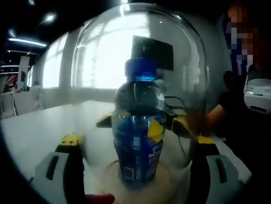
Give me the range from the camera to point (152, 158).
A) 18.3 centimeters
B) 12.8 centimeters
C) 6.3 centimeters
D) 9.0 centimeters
D

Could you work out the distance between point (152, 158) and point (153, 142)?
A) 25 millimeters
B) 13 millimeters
A

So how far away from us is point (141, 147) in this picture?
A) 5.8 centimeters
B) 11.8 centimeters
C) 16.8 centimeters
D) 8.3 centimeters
D

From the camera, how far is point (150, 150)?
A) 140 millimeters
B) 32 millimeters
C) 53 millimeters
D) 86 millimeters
D

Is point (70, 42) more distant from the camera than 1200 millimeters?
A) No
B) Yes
B

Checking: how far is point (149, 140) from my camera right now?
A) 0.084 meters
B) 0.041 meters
A

